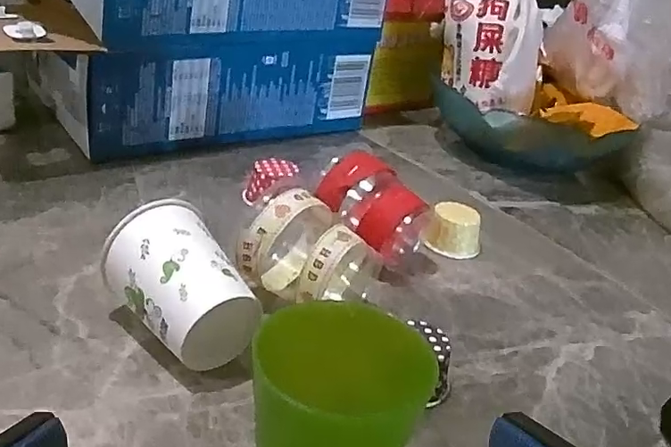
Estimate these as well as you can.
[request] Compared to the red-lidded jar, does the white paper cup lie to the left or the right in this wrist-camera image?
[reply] left
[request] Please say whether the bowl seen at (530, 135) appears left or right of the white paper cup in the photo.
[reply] right
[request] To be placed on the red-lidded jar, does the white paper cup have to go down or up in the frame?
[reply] up
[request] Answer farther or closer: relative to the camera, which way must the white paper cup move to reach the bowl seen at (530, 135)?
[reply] farther
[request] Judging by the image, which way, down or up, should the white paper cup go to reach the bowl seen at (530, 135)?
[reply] up
